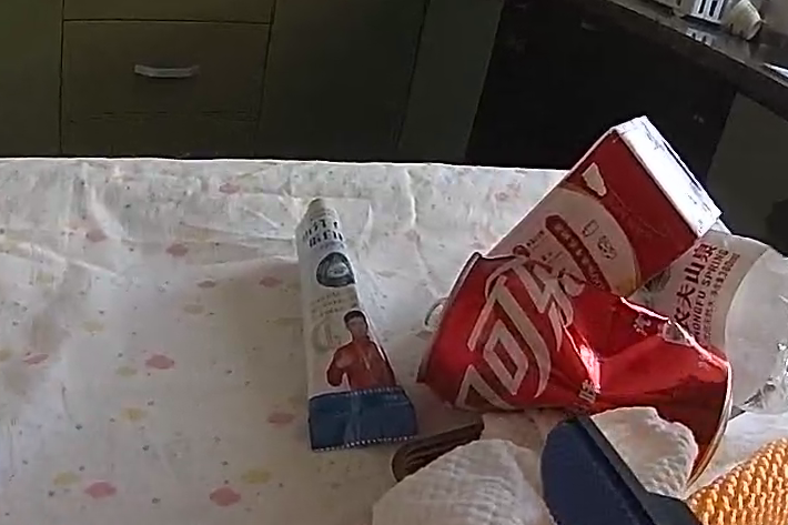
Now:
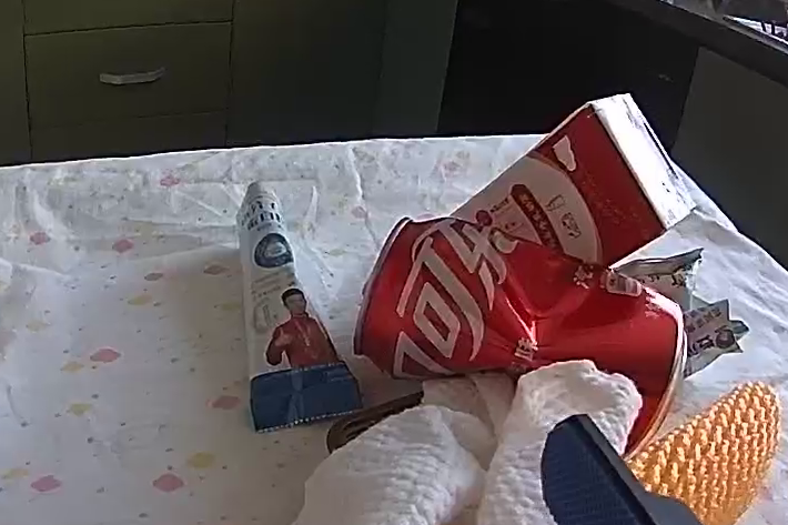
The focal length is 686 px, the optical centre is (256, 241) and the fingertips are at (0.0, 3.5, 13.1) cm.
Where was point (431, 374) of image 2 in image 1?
[492, 408]
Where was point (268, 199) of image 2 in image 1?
[330, 217]
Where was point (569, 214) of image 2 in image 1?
[604, 238]
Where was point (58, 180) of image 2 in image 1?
[116, 178]
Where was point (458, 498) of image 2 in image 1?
out of view
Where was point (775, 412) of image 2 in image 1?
out of view
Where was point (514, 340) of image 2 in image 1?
[578, 382]
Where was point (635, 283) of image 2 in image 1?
[688, 335]
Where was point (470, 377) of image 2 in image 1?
[528, 414]
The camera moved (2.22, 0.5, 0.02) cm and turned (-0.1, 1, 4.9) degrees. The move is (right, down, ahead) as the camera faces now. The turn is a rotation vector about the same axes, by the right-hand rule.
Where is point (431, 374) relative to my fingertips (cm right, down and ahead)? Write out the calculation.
Match in image 1: (492, 408)
Lens distortion: too large to triangulate
Depth ≈ 21.8 cm
Right of the camera ≈ 5.7 cm
Down from the camera ≈ 4.4 cm
From the fingertips = (right, down, depth) - fingertips = (5.7, 4.4, 21.8) - (0.0, 3.5, 13.1) = (5.7, 0.9, 8.7) cm
Between the fingers? no
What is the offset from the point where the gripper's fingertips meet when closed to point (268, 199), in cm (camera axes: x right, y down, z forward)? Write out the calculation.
Match in image 1: (330, 217)
Lens distortion: small
Corrected for the turn = (330, 217) rotated by (0.1, -1, -4.9) degrees = (316, 210)
Parallax in x = 316 - 268 = 48 px
Pixels from centre = 316 - 256 = 60 px
Depth = (focal length × move right - pixels from centre × move ahead) / parallax = (686 × 2.22 - 60 × 0.02) / 48 = (1522.92 - 1.2) / 48 = 1521.72 / 48 = 31.7 cm
Right of the camera = (x - centre x) × depth / focal length = (268 - 256) × 31.7 / 686 = 0.6 cm
Down from the camera = (y - centre y) × depth / focal length = (199 - 241) × 31.7 / 686 = -1.9 cm
From the fingertips = (right, down, depth) - fingertips = (0.6, -1.9, 31.7) - (0.0, 3.5, 13.1) = (0.6, -5.4, 18.6) cm
Between the fingers? no
